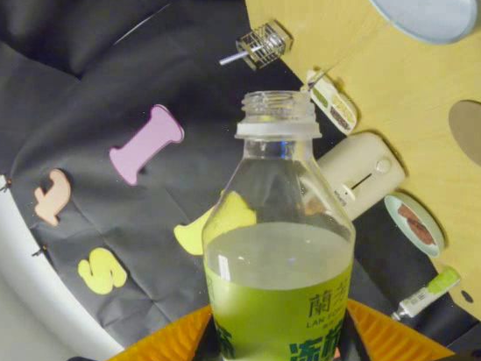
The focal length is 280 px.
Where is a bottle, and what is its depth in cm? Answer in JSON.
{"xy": [277, 232], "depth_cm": 9.2}
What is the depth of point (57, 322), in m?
1.050
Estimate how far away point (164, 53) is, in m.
0.735
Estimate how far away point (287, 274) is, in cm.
8.9
